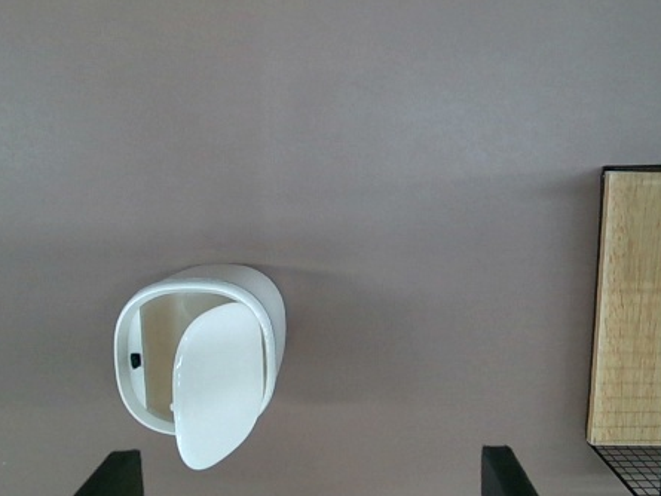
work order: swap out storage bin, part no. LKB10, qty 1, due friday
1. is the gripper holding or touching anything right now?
no, nothing
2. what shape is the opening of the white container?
a rounded oval
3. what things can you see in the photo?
a white container with its lid tilted open, a light wood panel with a dark frame, part of a black mesh, and two dark gripper fingers on a plain grey-brown surface.
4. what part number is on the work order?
LKB10
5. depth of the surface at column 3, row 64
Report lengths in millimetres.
around 590 millimetres
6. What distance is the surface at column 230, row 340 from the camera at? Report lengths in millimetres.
around 474 millimetres
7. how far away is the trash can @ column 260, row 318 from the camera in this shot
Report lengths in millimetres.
around 473 millimetres
